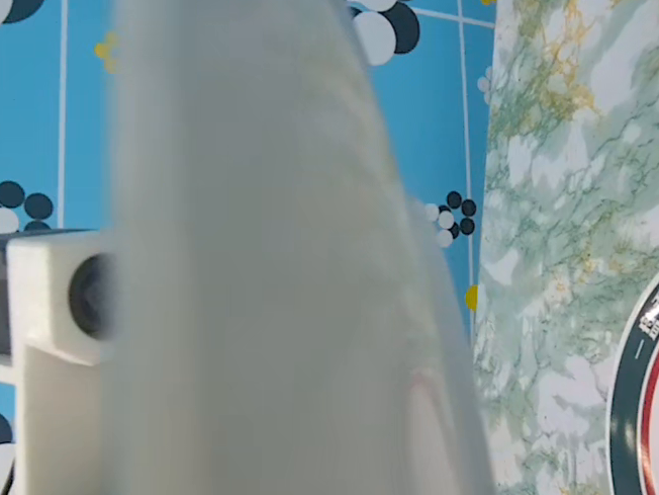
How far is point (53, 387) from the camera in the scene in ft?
0.646

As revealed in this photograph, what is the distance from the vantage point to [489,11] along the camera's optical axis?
2.237ft

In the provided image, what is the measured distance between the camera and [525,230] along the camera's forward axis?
0.510 meters

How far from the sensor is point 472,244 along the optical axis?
0.657 m

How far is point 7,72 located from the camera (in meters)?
0.625

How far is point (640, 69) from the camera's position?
39.6 centimetres

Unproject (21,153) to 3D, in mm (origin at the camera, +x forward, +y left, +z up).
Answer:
(626, 240, 64)

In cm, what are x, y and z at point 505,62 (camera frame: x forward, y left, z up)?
(57.8, -15.2, 14.2)

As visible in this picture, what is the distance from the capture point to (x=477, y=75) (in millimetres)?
681

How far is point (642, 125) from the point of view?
0.387m

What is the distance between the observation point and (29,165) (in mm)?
627
